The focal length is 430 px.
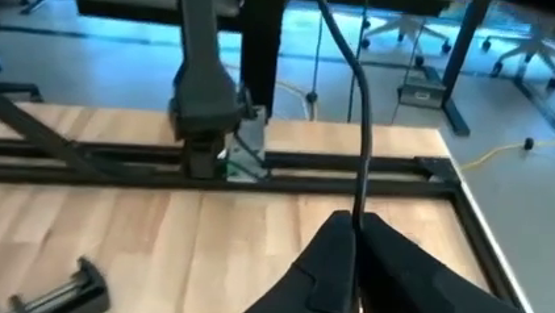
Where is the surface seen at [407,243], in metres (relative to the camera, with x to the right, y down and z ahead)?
(0.026, 0.018, 0.084)

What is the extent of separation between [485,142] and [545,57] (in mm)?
1185

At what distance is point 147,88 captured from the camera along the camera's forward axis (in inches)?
86.45

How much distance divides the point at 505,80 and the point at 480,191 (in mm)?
1248

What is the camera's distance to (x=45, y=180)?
1.927 feet

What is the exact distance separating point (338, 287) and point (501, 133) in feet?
8.049

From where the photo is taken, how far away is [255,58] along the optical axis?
0.839 meters

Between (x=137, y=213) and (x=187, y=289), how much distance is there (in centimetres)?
13.5

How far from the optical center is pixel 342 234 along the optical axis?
90 millimetres

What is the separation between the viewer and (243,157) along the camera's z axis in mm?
620

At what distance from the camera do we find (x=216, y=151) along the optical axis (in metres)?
0.580

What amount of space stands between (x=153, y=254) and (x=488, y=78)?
2736mm

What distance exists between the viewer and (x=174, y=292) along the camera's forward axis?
47.3 cm

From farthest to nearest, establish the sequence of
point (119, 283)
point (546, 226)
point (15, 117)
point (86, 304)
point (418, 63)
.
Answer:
1. point (418, 63)
2. point (546, 226)
3. point (15, 117)
4. point (119, 283)
5. point (86, 304)

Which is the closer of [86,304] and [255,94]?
[86,304]

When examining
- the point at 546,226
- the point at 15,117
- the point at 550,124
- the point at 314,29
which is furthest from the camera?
the point at 314,29

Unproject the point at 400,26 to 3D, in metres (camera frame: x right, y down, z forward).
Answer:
(0.883, -0.927, 2.970)

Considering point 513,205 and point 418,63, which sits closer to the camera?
point 513,205

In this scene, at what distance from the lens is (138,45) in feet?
8.395

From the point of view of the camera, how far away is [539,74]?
9.189ft

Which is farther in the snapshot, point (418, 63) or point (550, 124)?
point (418, 63)

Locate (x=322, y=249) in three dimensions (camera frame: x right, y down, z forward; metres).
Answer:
(0.009, 0.018, 0.082)

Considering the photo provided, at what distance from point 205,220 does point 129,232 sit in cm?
9.1
